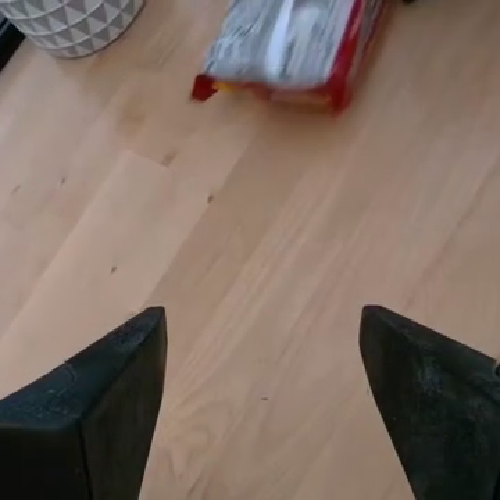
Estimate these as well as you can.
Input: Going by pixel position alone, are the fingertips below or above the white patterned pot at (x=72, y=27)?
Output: below
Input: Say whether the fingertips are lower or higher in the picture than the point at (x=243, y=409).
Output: higher
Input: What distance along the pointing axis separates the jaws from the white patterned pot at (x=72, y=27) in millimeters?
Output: ~315 mm
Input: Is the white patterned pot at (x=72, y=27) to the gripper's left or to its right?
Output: left
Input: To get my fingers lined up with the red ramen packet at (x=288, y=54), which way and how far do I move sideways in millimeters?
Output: 26 mm to the right
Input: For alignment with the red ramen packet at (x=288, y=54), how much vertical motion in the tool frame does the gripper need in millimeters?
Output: 76 mm up
